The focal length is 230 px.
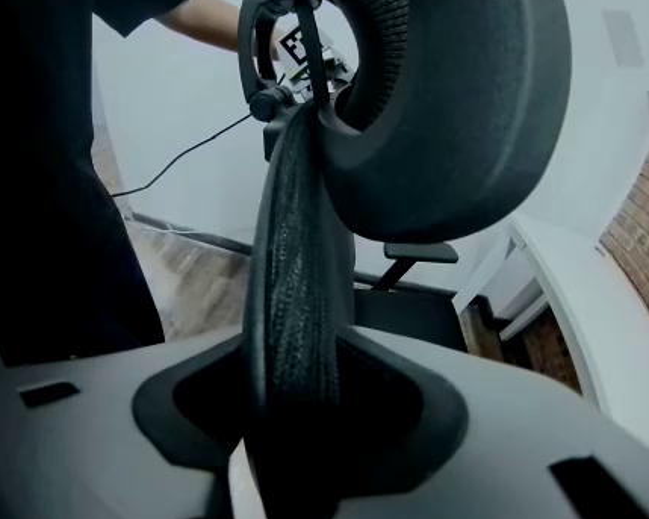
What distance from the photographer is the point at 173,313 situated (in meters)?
1.023

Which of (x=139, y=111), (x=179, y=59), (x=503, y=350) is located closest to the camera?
(x=179, y=59)

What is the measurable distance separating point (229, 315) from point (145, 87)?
1218 mm

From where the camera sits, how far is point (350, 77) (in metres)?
0.313

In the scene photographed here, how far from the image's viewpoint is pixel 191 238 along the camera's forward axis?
1.349 meters

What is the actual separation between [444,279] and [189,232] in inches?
62.06

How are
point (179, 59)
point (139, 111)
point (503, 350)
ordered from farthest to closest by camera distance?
1. point (503, 350)
2. point (139, 111)
3. point (179, 59)

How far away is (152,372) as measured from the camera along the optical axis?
63 mm

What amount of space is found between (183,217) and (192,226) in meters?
0.081

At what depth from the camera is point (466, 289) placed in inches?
38.05

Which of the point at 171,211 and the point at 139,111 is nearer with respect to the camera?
the point at 139,111

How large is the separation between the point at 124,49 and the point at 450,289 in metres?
2.208

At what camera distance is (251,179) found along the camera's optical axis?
1.000m

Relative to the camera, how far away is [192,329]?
1004 mm

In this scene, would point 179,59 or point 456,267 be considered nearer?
point 179,59

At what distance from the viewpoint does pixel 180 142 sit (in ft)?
2.979

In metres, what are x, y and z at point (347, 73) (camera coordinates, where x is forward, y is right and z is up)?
(0.306, 0.044, 0.308)

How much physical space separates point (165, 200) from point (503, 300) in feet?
6.844

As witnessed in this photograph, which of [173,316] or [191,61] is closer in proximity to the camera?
[191,61]

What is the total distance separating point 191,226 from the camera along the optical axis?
129.8 cm

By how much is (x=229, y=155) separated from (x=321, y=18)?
0.691 m

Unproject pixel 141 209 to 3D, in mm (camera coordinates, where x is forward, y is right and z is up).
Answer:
(1308, -1289, 305)

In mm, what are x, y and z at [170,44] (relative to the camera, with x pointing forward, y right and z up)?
(578, -657, 886)
